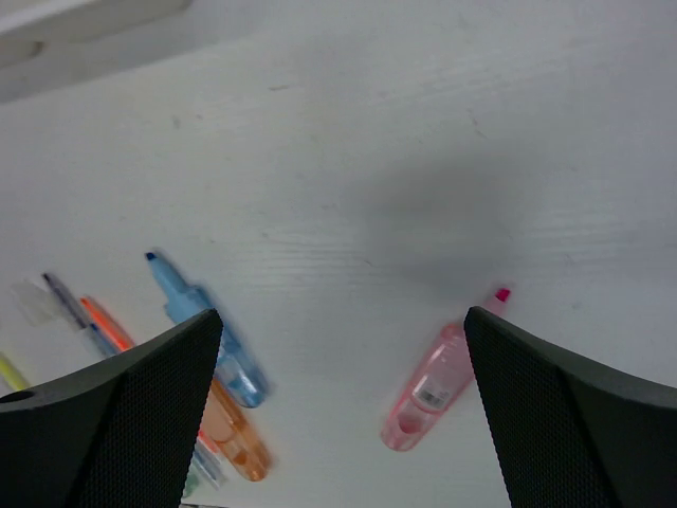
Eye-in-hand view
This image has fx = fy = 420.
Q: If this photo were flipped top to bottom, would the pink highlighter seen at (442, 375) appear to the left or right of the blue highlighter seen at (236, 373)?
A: right
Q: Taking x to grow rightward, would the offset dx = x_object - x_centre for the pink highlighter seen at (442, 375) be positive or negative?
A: positive
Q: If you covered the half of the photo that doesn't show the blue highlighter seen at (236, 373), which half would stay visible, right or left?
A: left
